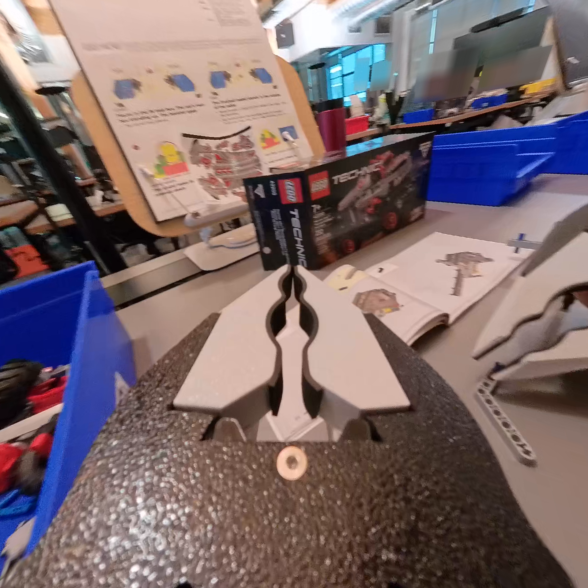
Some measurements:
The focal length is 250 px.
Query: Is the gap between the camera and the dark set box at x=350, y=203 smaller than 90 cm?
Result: Yes.
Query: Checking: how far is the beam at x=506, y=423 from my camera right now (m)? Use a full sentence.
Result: The beam at x=506, y=423 sits 0.161 m from the camera.
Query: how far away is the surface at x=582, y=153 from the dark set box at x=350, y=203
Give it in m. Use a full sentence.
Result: A string stretched from the dark set box at x=350, y=203 to the surface at x=582, y=153 would measure 0.572 m.
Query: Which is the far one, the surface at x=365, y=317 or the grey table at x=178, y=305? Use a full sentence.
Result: Out of the surface at x=365, y=317 and the grey table at x=178, y=305, the one further from the camera is the grey table at x=178, y=305.
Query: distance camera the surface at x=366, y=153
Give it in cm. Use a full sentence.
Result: The surface at x=366, y=153 is at a depth of 33.8 cm.
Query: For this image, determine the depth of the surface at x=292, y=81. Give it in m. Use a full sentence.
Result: The camera sees the surface at x=292, y=81 at a depth of 0.431 m.
